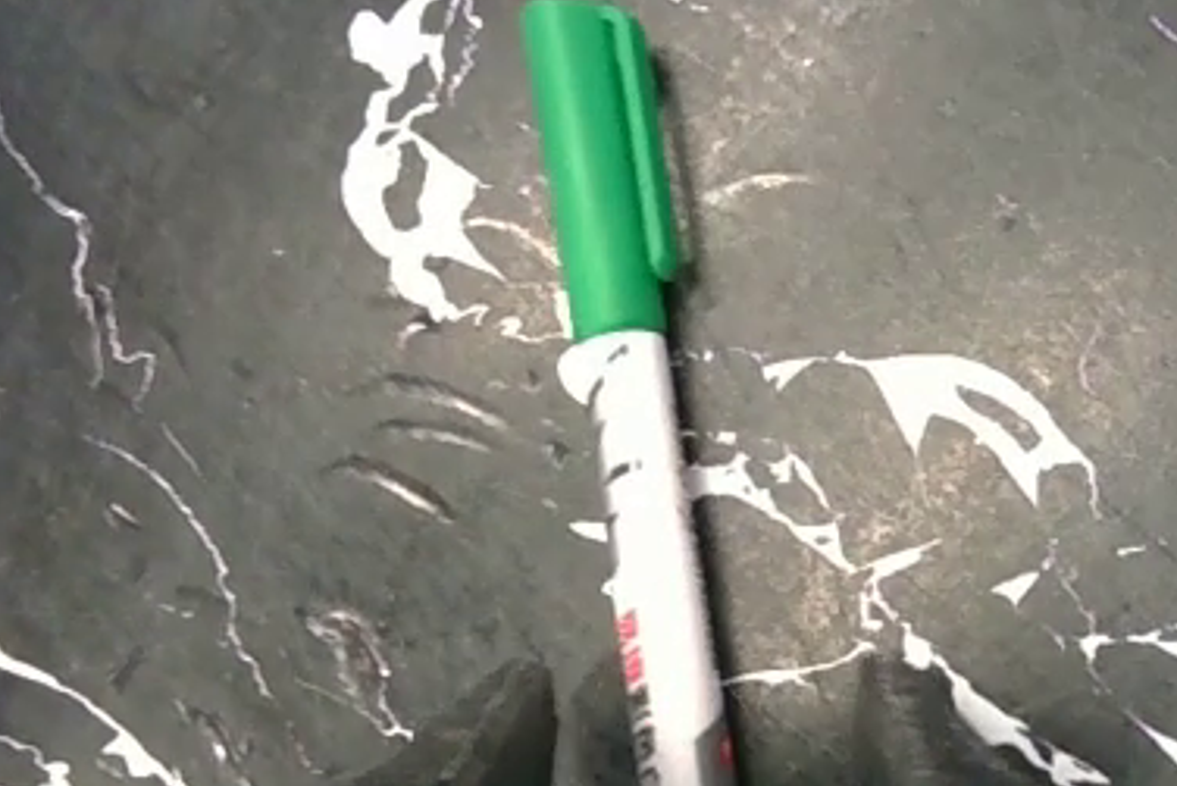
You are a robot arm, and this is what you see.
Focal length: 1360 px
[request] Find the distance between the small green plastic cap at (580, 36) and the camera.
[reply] 6.0 inches.
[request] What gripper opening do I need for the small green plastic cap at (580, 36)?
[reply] 0.5 inches.
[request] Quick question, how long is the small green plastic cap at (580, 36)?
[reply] 1.5 inches.
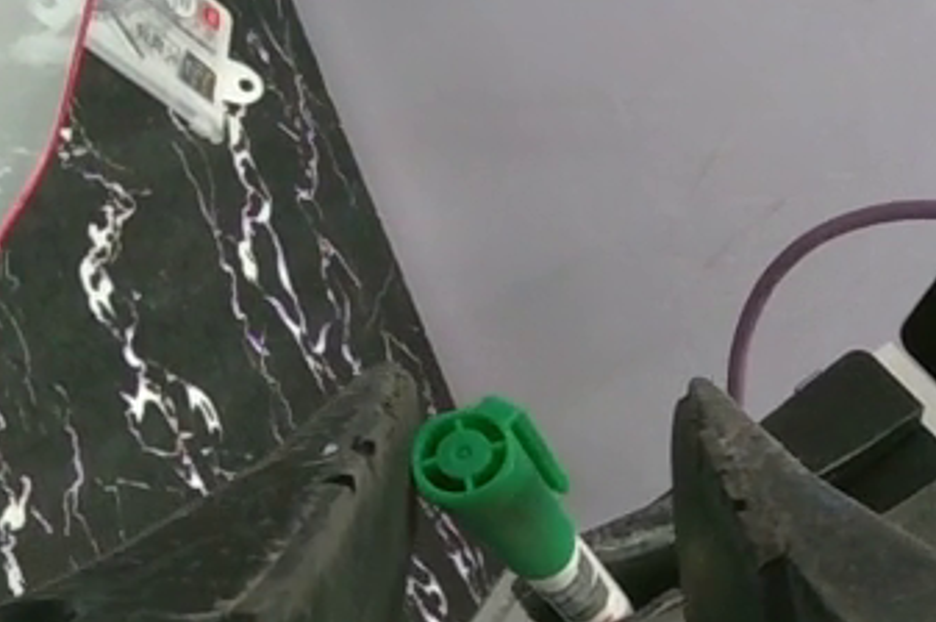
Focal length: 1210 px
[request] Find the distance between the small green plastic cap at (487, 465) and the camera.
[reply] 5.2 inches.
